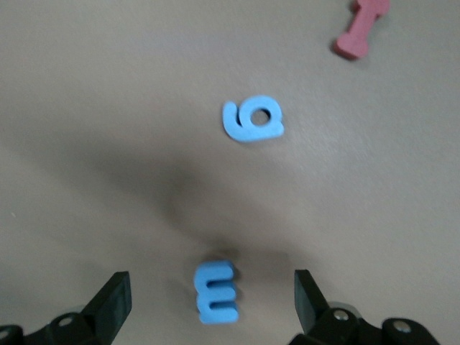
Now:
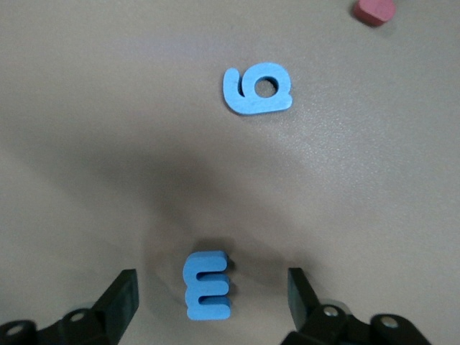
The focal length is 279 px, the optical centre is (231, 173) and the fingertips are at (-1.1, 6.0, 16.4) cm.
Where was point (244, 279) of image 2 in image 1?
[249, 284]
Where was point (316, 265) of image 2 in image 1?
[314, 268]
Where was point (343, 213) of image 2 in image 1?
[334, 223]
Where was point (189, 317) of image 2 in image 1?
[201, 321]
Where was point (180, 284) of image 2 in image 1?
[191, 291]
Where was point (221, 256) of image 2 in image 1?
[227, 265]
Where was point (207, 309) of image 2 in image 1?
[217, 314]
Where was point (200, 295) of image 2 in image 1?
[210, 301]
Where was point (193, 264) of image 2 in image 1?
[202, 273]
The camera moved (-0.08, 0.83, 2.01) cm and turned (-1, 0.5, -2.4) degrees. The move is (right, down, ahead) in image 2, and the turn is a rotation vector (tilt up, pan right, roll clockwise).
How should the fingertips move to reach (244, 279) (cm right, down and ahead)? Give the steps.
Match in image 1: (249, 284)
Lens distortion: small
Corrected for the turn = (249, 284) rotated by (1, -0.5, 2.4) degrees = (242, 279)
Disparity in x = 242 - 244 = -2 px, too small to triangulate
Depth by eye ~ 15.4 cm
Right of the camera = (x - centre x) * depth / focal length = (244 - 231) * 15.4 / 279 = 0.7 cm
Down from the camera = (y - centre y) * depth / focal length = (279 - 173) * 15.4 / 279 = 5.9 cm
Offset = (right, down, depth) - fingertips = (0.7, 5.9, 15.4) - (-1.1, 6.0, 16.4) = (1.8, -0.1, -1.0) cm
Would closing now pinch that exact spot? yes
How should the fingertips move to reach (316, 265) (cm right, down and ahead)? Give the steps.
Match in image 1: (314, 268)
Lens distortion: small
Corrected for the turn = (314, 268) rotated by (1, -0.5, 2.4) degrees = (307, 266)
Disparity in x = 307 - 316 = -9 px, too small to triangulate
Depth by eye ~ 15.2 cm
Right of the camera = (x - centre x) * depth / focal length = (316 - 231) * 15.2 / 279 = 4.6 cm
Down from the camera = (y - centre y) * depth / focal length = (265 - 173) * 15.2 / 279 = 5.0 cm
Offset = (right, down, depth) - fingertips = (4.6, 5.0, 15.2) - (-1.1, 6.0, 16.4) = (5.7, -1.0, -1.2) cm
Would closing now pinch that exact spot? no
